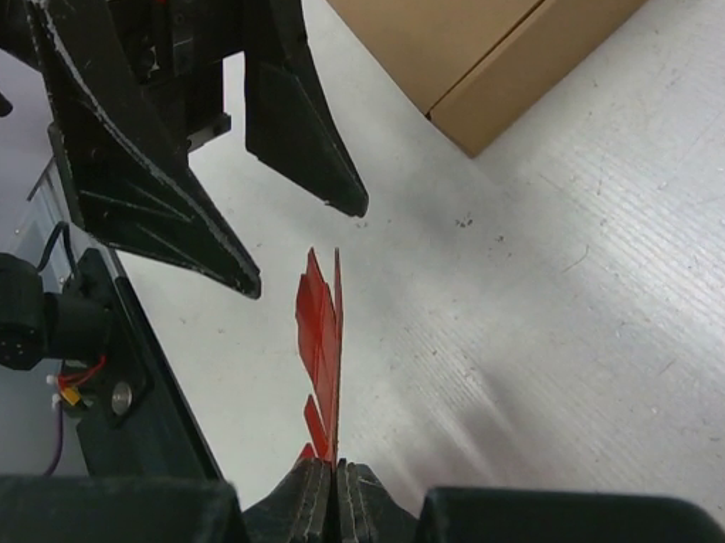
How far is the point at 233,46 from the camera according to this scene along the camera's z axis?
23.5 centimetres

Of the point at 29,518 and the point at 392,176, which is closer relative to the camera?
the point at 29,518

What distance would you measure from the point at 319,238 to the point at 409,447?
0.16m

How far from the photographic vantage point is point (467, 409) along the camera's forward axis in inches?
12.67

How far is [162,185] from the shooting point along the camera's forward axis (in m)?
0.19

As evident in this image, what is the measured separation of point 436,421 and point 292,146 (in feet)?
0.60

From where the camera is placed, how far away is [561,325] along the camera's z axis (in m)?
0.30

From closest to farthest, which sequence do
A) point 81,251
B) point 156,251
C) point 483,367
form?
point 156,251 < point 483,367 < point 81,251

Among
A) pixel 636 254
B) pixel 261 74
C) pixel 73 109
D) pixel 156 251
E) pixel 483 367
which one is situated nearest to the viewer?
pixel 73 109

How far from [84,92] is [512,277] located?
23.8cm

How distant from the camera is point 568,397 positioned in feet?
0.96

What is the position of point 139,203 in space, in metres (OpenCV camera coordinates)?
(-0.083, -0.026, 0.204)

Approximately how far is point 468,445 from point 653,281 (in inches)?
5.12

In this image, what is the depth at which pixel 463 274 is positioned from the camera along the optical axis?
1.117ft

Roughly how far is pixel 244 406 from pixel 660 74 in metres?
0.34

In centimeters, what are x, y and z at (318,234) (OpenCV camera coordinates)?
(-3.3, -2.8, 41.4)

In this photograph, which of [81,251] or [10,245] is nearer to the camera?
[81,251]

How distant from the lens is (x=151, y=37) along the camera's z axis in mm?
208

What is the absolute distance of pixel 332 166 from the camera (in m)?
0.24

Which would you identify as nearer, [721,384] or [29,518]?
[29,518]

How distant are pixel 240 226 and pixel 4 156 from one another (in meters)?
0.41

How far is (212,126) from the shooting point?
0.863 ft

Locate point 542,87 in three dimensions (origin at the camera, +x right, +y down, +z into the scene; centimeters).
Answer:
(10.5, -10.8, 32.7)
